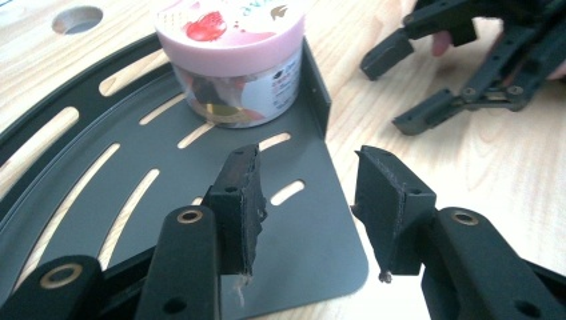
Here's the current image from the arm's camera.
1. The tray at column 135, row 180 is less than 30 centimetres from camera, true? Answer yes or no.
yes
2. Which has more distance from the camera: the tub at column 230, row 60 or pixel column 146, row 116?
pixel column 146, row 116
3. Looking at this photo, what's the depth of pixel column 339, row 92?
24 centimetres
4. Of pixel column 409, row 203 and pixel column 538, row 251, which sits deeper in the scene?
pixel column 538, row 251
5. Find the depth of pixel column 116, row 248.
17 centimetres
6. Please determine how far apart the tray at column 135, row 180 and the tub at column 230, row 60 are.
10 centimetres
7. For the log: distance between pixel column 417, row 306 and pixel column 538, row 251?
8 centimetres
